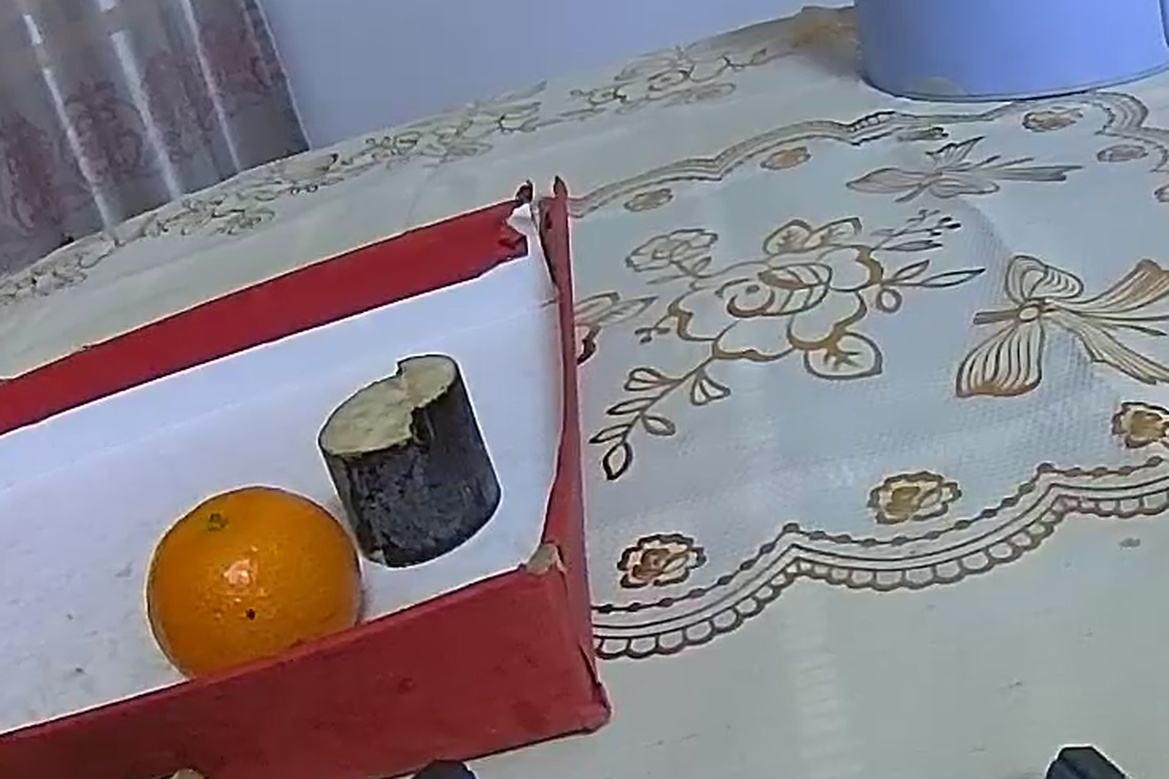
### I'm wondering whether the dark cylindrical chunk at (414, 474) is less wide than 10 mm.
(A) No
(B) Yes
A

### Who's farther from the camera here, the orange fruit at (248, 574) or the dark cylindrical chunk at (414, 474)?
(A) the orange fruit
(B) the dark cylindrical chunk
B

